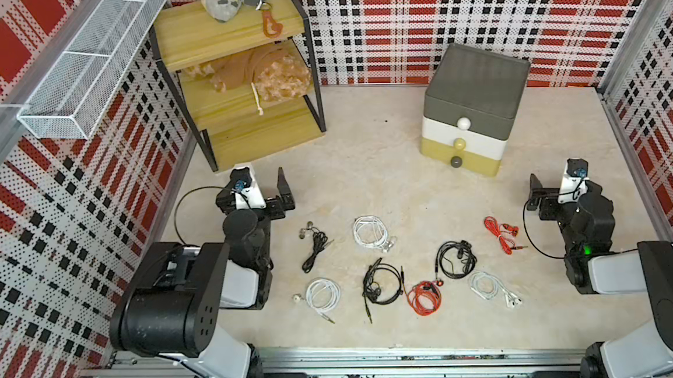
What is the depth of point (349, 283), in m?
0.885
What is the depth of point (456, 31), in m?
1.154
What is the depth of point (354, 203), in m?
1.004
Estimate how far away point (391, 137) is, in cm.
113.6
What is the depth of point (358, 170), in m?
1.062
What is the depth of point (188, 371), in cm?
52.1
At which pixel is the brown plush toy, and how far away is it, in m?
(274, 74), 0.898 m
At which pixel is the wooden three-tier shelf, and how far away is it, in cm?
(251, 90), 95.5 cm
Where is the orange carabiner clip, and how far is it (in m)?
(272, 30), 0.868 m
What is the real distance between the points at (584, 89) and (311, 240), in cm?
88.8
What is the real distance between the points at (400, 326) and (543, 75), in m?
0.818
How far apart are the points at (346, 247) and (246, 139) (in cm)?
40.9
